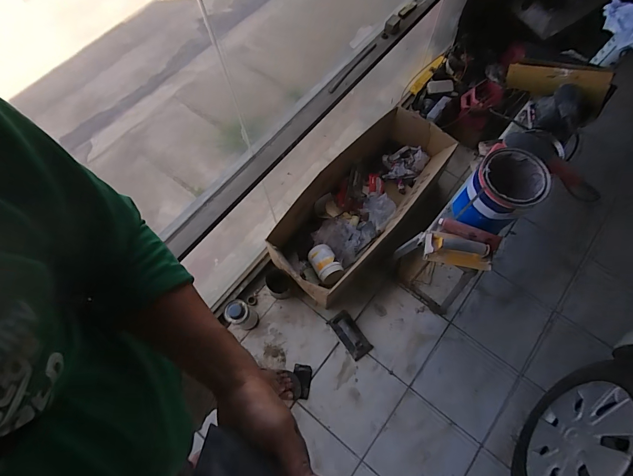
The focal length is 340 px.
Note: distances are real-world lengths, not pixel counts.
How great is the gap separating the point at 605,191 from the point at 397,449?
132.8cm

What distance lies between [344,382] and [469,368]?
19.06 inches

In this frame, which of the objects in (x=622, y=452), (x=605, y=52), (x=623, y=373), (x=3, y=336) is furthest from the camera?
(x=605, y=52)

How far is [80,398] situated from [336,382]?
1099mm

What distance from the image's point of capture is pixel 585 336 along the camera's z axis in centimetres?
131.9

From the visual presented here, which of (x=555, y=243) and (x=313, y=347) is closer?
(x=313, y=347)

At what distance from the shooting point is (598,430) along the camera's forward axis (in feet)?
2.995

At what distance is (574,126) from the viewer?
1059mm

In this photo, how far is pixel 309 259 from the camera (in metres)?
1.298

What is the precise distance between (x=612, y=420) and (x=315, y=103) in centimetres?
119.1

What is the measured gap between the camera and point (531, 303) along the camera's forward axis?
135.6cm

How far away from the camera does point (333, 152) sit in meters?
1.584

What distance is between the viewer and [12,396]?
0.633ft

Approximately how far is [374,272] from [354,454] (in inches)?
25.85

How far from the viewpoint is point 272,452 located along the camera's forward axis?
1.013 feet

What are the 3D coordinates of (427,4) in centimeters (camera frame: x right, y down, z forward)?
(37.1, -78.1, 112.3)

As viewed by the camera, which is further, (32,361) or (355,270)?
(355,270)

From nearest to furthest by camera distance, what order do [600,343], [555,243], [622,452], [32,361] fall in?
1. [32,361]
2. [622,452]
3. [600,343]
4. [555,243]

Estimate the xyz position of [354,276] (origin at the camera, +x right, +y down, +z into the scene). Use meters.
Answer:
(0.151, 0.153, 1.350)

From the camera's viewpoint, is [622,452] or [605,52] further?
[605,52]

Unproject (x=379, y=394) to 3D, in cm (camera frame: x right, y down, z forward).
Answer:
(23.4, 58.1, 125.1)

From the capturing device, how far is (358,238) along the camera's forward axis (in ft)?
4.437

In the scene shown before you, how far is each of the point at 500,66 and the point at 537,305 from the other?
1.106m
